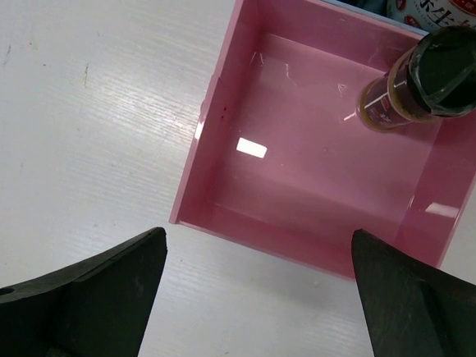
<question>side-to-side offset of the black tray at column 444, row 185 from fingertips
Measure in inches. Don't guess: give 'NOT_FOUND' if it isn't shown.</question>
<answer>NOT_FOUND</answer>
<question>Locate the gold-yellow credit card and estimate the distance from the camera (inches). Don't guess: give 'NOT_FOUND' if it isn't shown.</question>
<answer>NOT_FOUND</answer>
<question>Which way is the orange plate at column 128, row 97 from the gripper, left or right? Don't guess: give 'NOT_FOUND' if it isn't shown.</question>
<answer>NOT_FOUND</answer>
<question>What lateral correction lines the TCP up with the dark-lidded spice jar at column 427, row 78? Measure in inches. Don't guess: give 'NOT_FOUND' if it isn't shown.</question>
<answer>3.0 to the right</answer>
